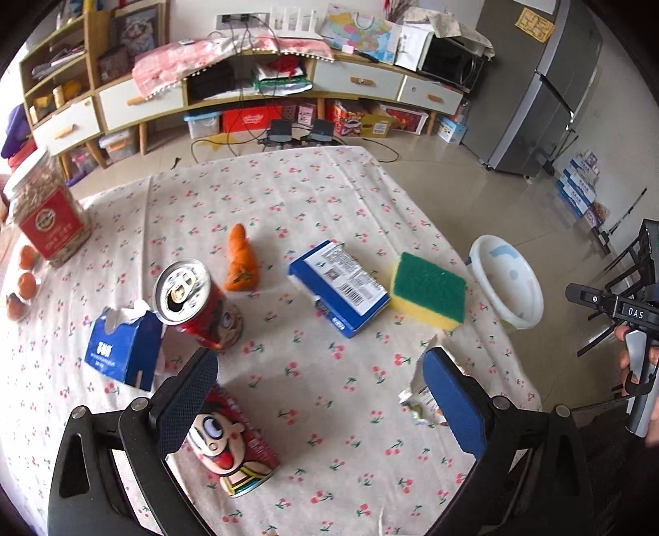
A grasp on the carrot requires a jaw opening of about 3.0 centimeters.
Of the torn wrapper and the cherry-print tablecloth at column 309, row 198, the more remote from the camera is the cherry-print tablecloth.
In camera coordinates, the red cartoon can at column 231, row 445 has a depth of 13.2 centimeters.
